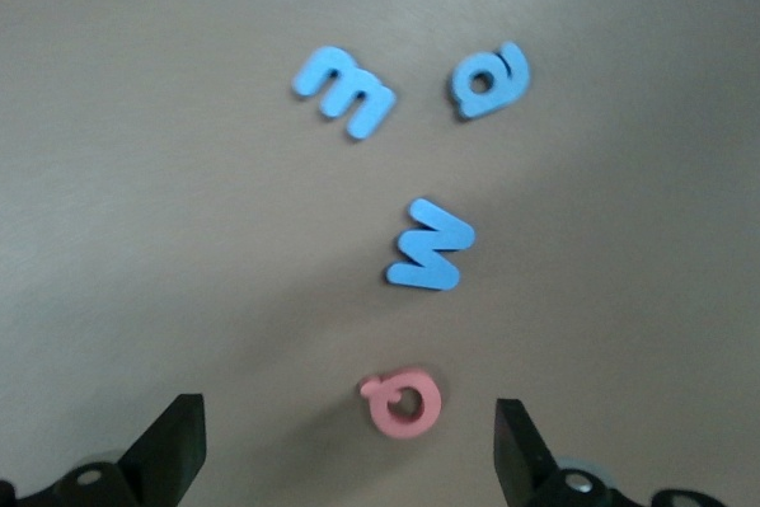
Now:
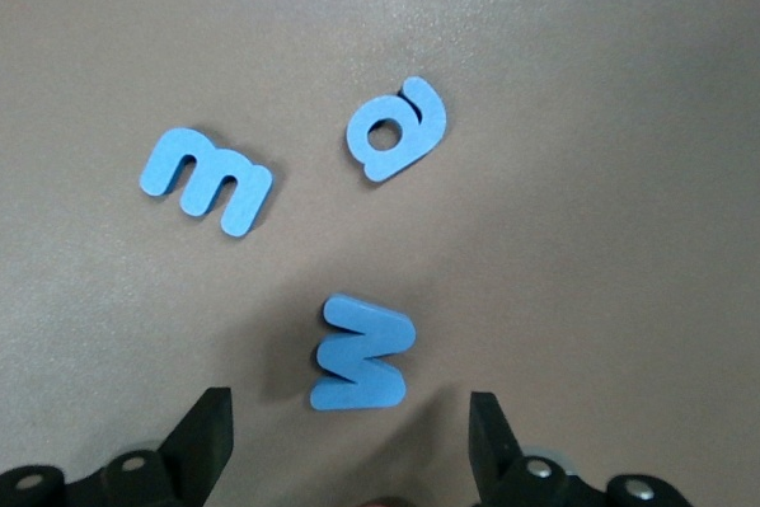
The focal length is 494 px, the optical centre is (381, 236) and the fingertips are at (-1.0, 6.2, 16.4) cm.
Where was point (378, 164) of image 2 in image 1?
[472, 104]
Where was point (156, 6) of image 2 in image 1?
out of view
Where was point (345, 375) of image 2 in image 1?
[417, 260]
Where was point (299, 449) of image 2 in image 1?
[369, 312]
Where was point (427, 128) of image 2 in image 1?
[512, 85]
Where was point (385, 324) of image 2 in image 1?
[454, 227]
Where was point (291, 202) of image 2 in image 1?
[402, 120]
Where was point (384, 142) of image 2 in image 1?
[478, 89]
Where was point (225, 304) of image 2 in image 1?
[336, 192]
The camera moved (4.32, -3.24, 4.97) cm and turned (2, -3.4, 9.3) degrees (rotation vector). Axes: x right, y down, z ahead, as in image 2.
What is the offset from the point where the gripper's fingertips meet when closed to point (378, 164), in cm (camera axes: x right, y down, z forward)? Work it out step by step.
Match in image 1: (472, 104)
Lens distortion: small
With the camera's turn undone = (472, 104) rotated by (-2, 3.4, -9.3) degrees = (480, 106)
Disparity in x = 480 - 378 = 102 px
Pixels from centre = 480 - 381 = 99 px
Depth = (focal length · move right - pixels from centre · move ahead) / disparity = (494 · 4.32 - 99 · 4.97) / 102 = (2134.08 - 492.03) / 102 = 1642.05 / 102 = 16.1 cm
Right of the camera = (x - centre x) · depth / focal length = (378 - 381) · 16.1 / 494 = -0.1 cm
Down from the camera = (y - centre y) · depth / focal length = (164 - 236) · 16.1 / 494 = -2.3 cm
Offset = (right, down, depth) - fingertips = (-0.1, -2.3, 16.1) - (-1.0, 6.2, 16.4) = (0.9, -8.5, -0.3) cm
Between the fingers? no
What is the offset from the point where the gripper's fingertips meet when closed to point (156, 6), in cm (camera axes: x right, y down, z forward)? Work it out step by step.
Match in image 1: out of view, so can't triangulate
Depth ≈ 15.2 cm
Right of the camera = (x - centre x) · depth / focal length = (156 - 381) · 15.2 / 494 = -6.9 cm
Down from the camera = (y - centre y) · depth / focal length = (6 - 236) · 15.2 / 494 = -7.1 cm
Offset = (right, down, depth) - fingertips = (-6.9, -7.1, 15.2) - (-1.0, 6.2, 16.4) = (-5.9, -13.3, -1.2) cm
Between the fingers? no
